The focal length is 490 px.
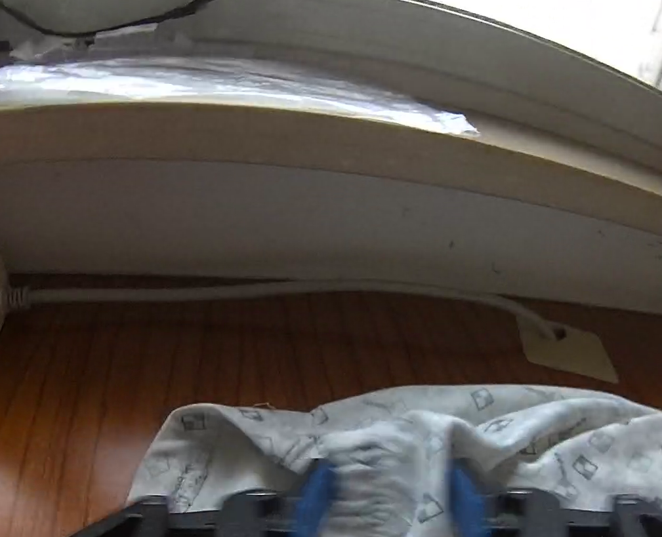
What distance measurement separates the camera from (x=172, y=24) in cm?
27.5

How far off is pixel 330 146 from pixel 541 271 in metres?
0.180

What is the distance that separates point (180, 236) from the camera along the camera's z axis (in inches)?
9.99

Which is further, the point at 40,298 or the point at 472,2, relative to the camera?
the point at 472,2

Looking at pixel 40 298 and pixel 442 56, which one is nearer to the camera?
pixel 40 298

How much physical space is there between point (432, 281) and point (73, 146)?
21.9 centimetres

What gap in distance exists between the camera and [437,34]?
320 millimetres

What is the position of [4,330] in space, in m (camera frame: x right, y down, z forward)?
(-0.166, 0.023, 0.211)

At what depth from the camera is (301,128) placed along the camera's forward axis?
8.34 inches

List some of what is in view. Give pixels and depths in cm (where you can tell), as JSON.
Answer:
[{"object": "reddish-brown wooden tabletop", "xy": [20, 427], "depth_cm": 16.5}, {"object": "cream window sill", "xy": [315, 132]}, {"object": "small paper tag", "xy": [567, 353], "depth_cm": 27.5}]

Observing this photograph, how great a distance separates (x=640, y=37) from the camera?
361mm

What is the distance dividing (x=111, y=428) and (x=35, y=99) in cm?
14.6

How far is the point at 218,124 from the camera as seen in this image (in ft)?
0.672

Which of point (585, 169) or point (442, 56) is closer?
point (585, 169)

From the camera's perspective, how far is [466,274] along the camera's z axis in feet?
1.012

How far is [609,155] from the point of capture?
1.143 ft

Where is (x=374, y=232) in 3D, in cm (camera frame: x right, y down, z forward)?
(2.4, -2.1, 28.1)

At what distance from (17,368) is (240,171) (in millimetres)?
142
